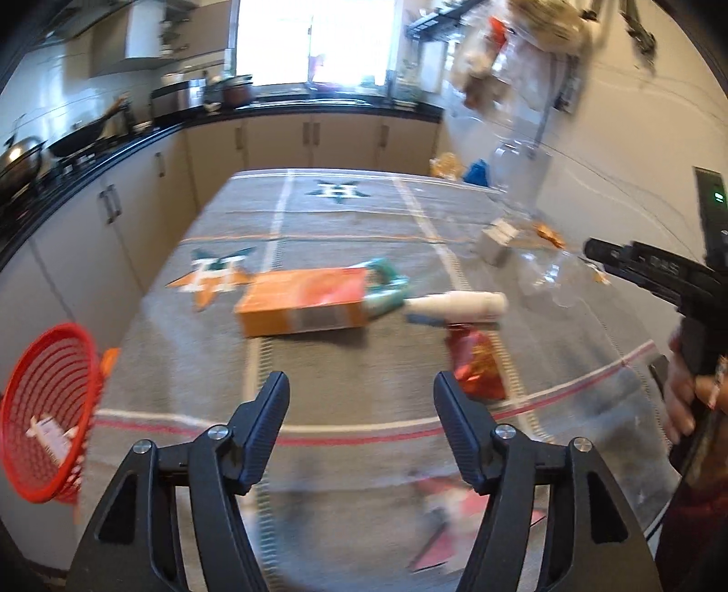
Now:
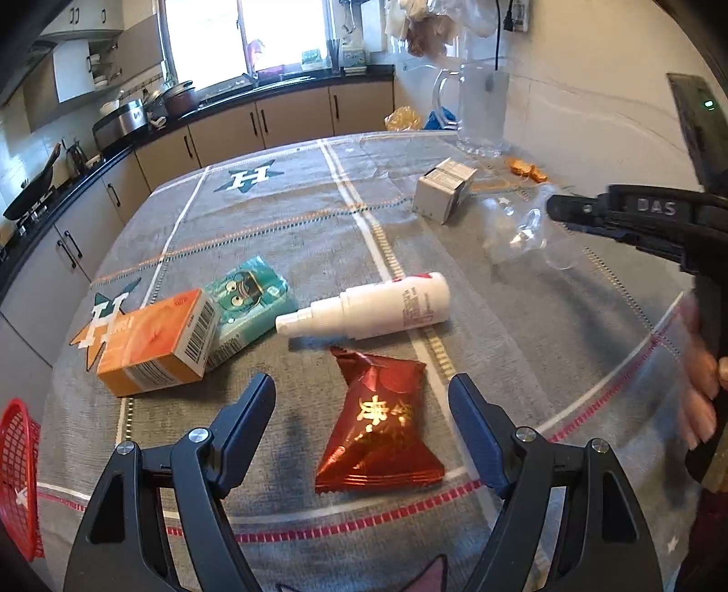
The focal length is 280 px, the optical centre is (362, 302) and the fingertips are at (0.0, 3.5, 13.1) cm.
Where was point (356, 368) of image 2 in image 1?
[463, 333]
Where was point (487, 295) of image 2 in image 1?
[520, 313]
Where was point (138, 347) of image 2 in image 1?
[308, 295]
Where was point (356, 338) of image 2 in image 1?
[451, 321]
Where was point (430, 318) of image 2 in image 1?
[493, 317]
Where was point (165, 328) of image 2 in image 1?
[341, 286]
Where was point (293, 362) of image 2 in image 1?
[414, 329]
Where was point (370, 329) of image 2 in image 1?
[460, 317]
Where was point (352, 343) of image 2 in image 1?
[447, 324]
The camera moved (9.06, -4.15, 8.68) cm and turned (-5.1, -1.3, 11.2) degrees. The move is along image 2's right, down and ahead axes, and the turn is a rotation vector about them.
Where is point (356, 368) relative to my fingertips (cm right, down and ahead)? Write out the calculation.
Same point in image 1: (463, 333)
Lens distortion: small
Corrected for the turn = (463, 333) rotated by (5.1, 1.3, -11.2) degrees = (472, 287)
Disparity in x = 472 - 356 = 116 px
Pixels from centre = 472 - 362 = 110 px
Depth = (focal length × move right - pixels from centre × move ahead) / disparity = (280 × 9.06 - 110 × 8.68) / 116 = (2536.8 - 954.8) / 116 = 1582 / 116 = 13.6 cm
Right of the camera = (x - centre x) × depth / focal length = (356 - 362) × 13.6 / 280 = -0.3 cm
Down from the camera = (y - centre y) × depth / focal length = (368 - 302) × 13.6 / 280 = 3.2 cm
Offset = (right, down, depth) - fingertips = (-0.3, 3.2, 13.6) - (0.0, 3.5, 13.1) = (-0.3, -0.3, 0.5) cm
Is that point where the fingertips would close? maybe
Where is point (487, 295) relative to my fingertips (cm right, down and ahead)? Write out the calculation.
Same point in image 1: (520, 313)
Lens distortion: too large to triangulate
Depth by eye ≈ 18.2 cm
Right of the camera ≈ 8.8 cm
Down from the camera ≈ -0.5 cm
Offset = (right, down, depth) - fingertips = (8.8, -0.5, 18.2) - (0.0, 3.5, 13.1) = (8.8, -4.0, 5.1) cm
Is that point where the fingertips would close? no
